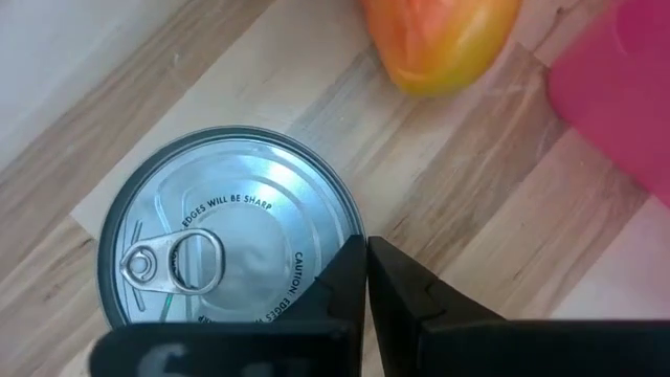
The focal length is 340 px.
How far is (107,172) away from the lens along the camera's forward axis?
133 mm

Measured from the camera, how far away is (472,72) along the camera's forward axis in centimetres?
10.6

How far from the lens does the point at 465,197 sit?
13.4 cm

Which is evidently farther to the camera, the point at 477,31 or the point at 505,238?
the point at 505,238

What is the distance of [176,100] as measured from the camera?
135 mm

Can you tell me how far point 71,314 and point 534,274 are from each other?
0.181 metres

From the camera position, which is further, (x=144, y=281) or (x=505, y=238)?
(x=505, y=238)

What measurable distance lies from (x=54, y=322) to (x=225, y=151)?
0.313 feet

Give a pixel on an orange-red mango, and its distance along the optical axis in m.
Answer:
(440, 40), 0.099 m

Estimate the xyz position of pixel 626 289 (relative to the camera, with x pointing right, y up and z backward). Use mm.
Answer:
(114, -39, -133)

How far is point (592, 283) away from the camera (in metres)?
0.133

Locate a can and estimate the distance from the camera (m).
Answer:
(226, 246), 0.115 m

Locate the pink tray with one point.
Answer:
(617, 94)

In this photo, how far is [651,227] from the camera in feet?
0.440

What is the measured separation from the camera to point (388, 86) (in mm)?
136

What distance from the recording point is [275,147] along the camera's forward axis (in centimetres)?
11.9

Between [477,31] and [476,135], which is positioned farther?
[476,135]

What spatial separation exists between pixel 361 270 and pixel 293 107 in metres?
0.079

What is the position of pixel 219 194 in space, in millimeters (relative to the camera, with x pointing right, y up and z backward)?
(-41, -1, -117)

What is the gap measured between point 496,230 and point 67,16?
7.58 inches
